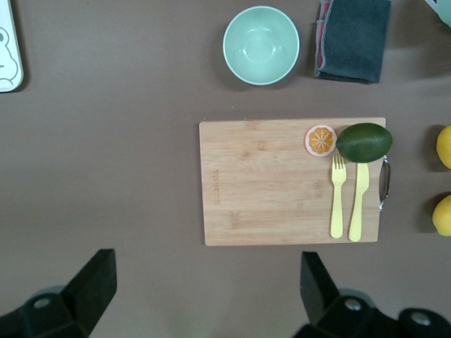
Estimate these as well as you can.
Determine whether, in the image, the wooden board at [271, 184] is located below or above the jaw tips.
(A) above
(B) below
A
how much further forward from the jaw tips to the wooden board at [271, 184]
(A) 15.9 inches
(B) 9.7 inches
A
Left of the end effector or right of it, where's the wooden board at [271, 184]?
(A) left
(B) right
B
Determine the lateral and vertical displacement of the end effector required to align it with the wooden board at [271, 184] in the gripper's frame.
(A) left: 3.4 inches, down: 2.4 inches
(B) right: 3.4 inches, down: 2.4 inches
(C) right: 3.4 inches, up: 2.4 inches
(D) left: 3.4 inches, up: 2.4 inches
B
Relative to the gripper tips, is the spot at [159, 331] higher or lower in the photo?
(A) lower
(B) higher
A
